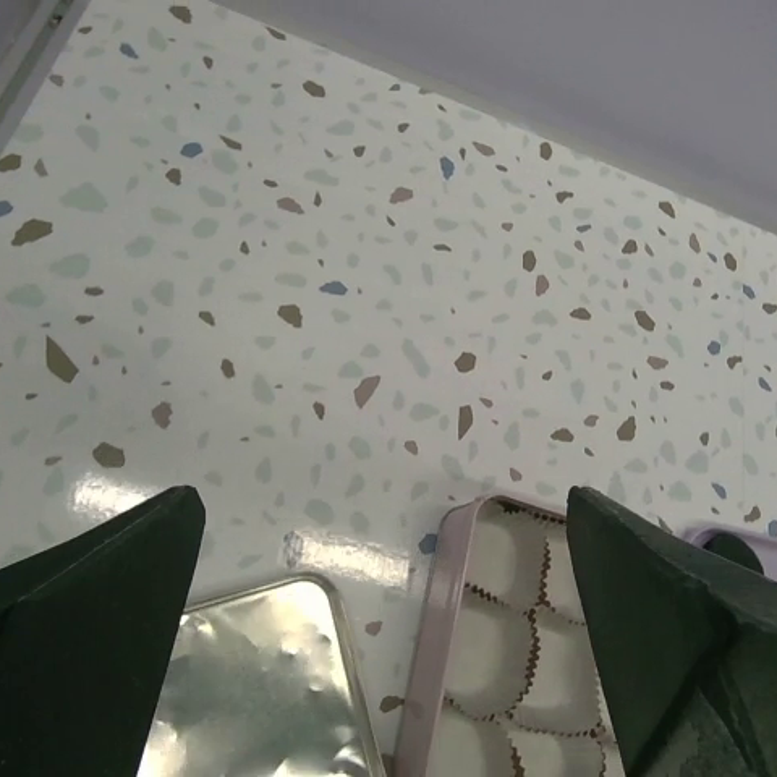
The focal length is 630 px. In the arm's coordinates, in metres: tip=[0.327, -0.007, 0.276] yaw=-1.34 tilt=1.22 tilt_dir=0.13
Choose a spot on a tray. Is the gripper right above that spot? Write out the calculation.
Tray: pixel (261, 692)
Going straight down, the gripper lands at: (278, 580)
Gap right in the picture ≈ -0.005 m
Gap up in the picture ≈ -0.061 m
Picture right, in the arm's axes = (cos(yaw), sin(yaw)) = (cos(-1.34), sin(-1.34)) = (0.229, -0.973)
Picture up, in the arm's axes = (-sin(yaw), cos(yaw)) = (0.973, 0.229)
Move = gap right * picture right + gap up * picture up = -0.005 * (0.229, -0.973) + (-0.061) * (0.973, 0.229) = (-0.060, -0.009) m
Goal = tip + move = (0.327, -0.007) + (-0.060, -0.009) = (0.267, -0.016) m
Length of the move = sqrt((-0.060)^2 + (-0.009)^2) = 0.061 m
Lined up (within 0.02 m)? 0.061 >= 0.02, so no
